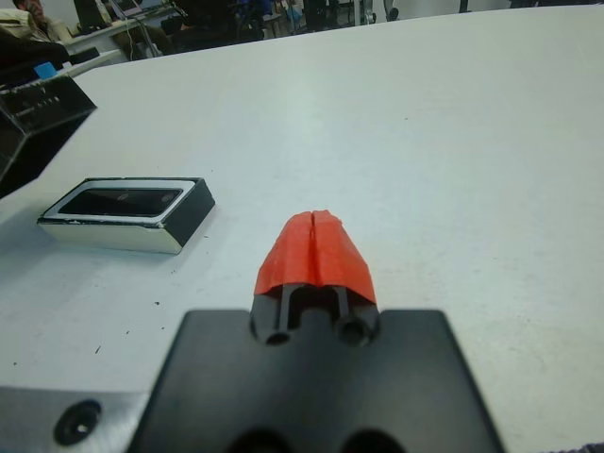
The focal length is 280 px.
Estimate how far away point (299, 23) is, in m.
2.153
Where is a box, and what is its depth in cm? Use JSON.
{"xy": [145, 214], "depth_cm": 16.1}
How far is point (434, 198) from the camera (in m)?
0.157
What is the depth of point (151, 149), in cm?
27.8
